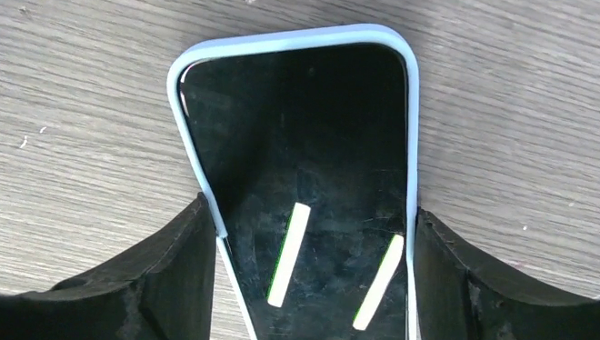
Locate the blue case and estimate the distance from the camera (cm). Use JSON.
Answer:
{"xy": [290, 35], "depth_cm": 11.7}

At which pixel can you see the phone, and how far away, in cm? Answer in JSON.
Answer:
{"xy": [305, 134], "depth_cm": 13.4}

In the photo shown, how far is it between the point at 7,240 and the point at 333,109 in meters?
0.155

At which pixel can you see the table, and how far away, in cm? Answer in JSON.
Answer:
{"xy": [577, 88], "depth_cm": 12.2}

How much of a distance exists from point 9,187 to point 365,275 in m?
0.147

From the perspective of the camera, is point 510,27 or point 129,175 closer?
point 510,27

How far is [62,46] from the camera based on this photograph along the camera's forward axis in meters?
0.131

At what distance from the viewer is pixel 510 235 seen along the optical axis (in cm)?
15.5

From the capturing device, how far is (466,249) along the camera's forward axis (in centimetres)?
9.3

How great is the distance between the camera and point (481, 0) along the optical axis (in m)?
0.112

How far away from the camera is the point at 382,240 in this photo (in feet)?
0.345

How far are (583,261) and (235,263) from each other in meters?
0.154

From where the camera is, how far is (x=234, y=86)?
0.127m

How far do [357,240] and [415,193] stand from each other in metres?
0.029

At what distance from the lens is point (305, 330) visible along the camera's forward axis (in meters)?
0.182

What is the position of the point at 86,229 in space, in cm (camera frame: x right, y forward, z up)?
(-9.0, 17.2, -2.5)

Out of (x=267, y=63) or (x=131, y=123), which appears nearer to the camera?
(x=267, y=63)

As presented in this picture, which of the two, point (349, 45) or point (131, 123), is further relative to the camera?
point (131, 123)

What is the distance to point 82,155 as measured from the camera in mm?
152

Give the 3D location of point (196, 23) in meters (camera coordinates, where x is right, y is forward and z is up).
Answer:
(-0.031, 0.123, 0.045)
